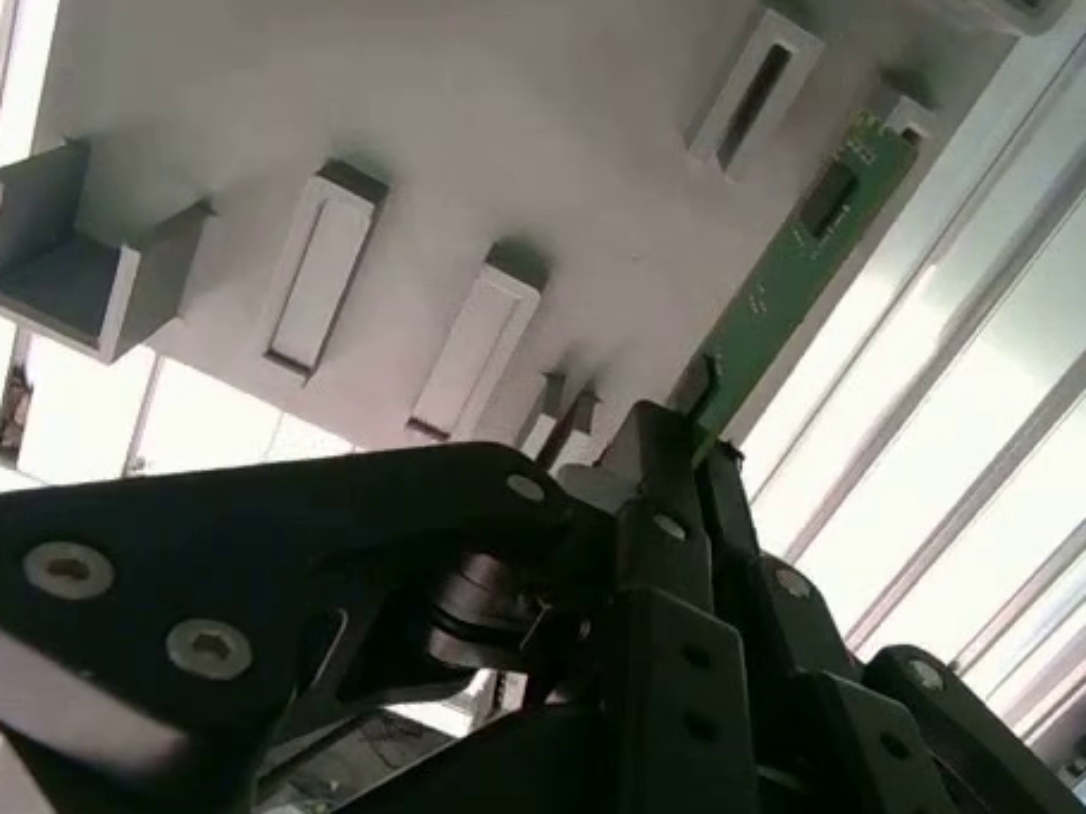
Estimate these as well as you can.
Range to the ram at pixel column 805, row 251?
15.6 cm
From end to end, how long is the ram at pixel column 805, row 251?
4.6 cm
